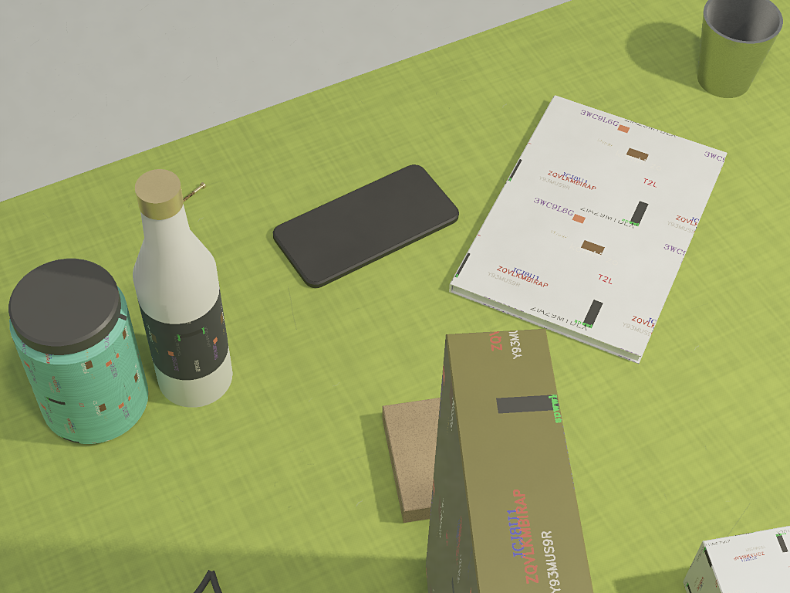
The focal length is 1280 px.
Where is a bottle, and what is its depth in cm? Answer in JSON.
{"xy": [179, 297], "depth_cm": 90.4}
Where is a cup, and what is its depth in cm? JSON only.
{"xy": [730, 56], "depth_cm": 118.2}
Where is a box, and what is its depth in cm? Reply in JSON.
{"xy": [413, 453], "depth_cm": 97.3}
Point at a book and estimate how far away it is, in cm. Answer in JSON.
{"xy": [591, 228], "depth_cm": 111.9}
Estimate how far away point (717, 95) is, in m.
1.232
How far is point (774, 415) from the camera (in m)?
1.023
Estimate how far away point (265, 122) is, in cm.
120.3
